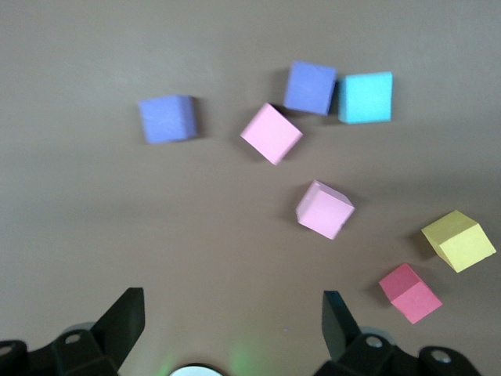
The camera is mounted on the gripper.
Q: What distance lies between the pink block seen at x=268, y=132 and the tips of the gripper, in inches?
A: around 12.0in
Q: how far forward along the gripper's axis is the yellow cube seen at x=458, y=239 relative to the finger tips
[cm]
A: around 29.3cm
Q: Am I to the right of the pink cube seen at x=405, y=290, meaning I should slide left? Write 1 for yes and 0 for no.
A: 0
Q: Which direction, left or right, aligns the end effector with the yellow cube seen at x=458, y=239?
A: right
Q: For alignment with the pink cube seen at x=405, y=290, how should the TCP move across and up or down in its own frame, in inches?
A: 10.2in to the right; 5.0in down
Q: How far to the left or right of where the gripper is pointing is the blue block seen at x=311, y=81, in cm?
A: 9.0cm to the right
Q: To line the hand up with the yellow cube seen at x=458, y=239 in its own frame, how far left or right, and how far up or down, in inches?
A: 12.7in to the right; 1.4in down
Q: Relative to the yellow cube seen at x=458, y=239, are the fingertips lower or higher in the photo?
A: lower
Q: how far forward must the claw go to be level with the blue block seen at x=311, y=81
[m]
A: around 0.263m
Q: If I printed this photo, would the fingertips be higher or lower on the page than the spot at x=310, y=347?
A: higher
